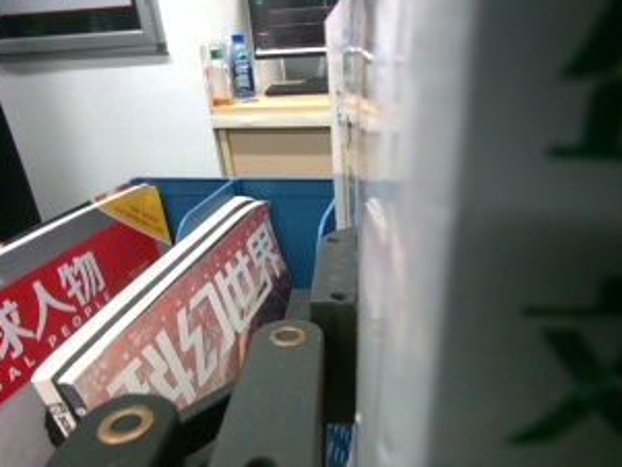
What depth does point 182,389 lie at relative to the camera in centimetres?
21.7

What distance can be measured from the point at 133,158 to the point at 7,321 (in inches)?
58.18

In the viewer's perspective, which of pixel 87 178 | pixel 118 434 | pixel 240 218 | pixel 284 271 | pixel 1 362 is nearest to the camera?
pixel 118 434

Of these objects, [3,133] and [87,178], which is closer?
[3,133]

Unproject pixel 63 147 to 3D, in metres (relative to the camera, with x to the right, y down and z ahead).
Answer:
(-0.858, -0.299, 1.656)

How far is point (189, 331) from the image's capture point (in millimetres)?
228

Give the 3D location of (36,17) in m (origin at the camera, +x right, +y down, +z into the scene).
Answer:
(-0.855, -0.678, 1.499)

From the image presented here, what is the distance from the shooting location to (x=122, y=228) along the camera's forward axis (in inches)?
12.90

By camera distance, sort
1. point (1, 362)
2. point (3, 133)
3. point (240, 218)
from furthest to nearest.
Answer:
point (3, 133), point (240, 218), point (1, 362)

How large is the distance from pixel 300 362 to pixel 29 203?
1.685 meters

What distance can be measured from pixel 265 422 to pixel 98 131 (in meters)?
1.733

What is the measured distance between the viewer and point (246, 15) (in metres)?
1.711

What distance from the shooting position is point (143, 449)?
63 mm

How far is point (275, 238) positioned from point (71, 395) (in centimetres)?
18.5

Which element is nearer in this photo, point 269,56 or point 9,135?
point 9,135

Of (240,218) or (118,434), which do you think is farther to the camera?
(240,218)

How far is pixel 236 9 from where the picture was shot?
164.8 centimetres

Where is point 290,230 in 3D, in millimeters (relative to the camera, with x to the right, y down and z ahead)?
(-14, -2, 335)

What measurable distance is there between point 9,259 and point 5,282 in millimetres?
12

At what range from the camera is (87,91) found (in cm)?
154.8

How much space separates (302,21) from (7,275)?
1663mm

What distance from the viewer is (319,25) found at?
1.679 m

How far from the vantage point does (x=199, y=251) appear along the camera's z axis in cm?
25.5
